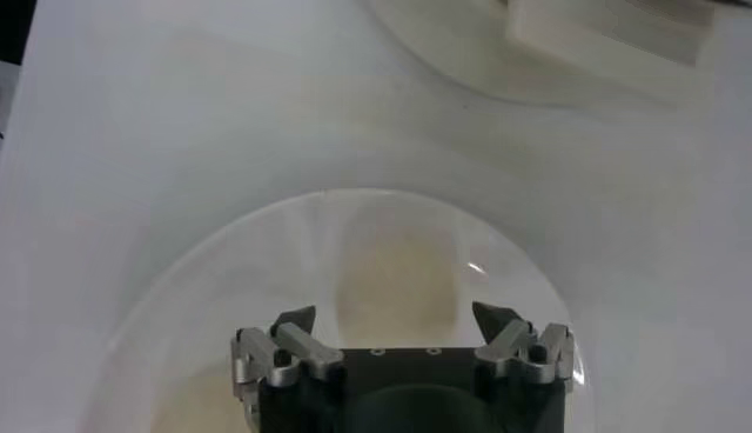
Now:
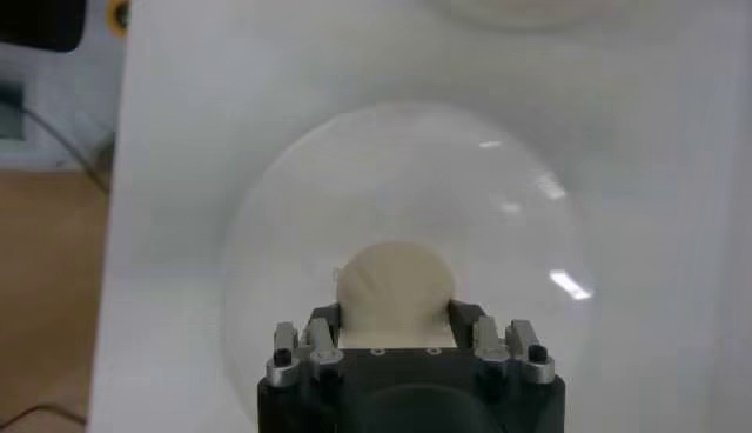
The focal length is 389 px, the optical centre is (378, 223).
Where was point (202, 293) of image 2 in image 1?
[71, 409]
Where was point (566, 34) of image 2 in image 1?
[566, 113]
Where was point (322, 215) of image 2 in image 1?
[238, 320]
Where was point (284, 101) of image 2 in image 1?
[206, 173]
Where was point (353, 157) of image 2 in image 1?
[283, 250]
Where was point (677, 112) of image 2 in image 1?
[696, 213]
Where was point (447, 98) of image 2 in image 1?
[413, 181]
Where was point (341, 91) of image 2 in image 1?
[280, 164]
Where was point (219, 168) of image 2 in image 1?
[113, 251]
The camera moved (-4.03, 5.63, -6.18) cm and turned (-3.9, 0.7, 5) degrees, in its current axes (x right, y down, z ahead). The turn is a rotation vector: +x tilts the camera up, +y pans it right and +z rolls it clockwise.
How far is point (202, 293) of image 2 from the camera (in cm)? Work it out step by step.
Match in image 1: (71, 409)
Lens distortion: small
Without the rotation = (71, 409) rotated by (3.9, -0.7, -5) degrees = (89, 404)
Shift in x = 89 - 202 = -113 px
Pixels from centre = 89 - 378 = -289 px
Depth = (focal length * move right - pixels from centre * move ahead) / shift = (389 * (-4.03) - (-289) * (-6.18)) / (-113) = (-1567.67 - 1786.02) / (-113) = -3353.69 / (-113) = 29.7 cm
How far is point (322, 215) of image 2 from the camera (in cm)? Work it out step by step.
Match in image 1: (238, 320)
Lens distortion: small
Without the rotation = (238, 320) rotated by (3.9, -0.7, -5) degrees = (243, 305)
Shift in y = 305 - 215 = 90 px
Pixels from centre = 305 - 223 = 82 px
Depth = (focal length * move down - pixels from centre * move ahead) / shift = (389 * 5.63 - 82 * (-6.18)) / 90 = (2190.07 - (-506.76)) / 90 = 2696.83 / 90 = 30.0 cm
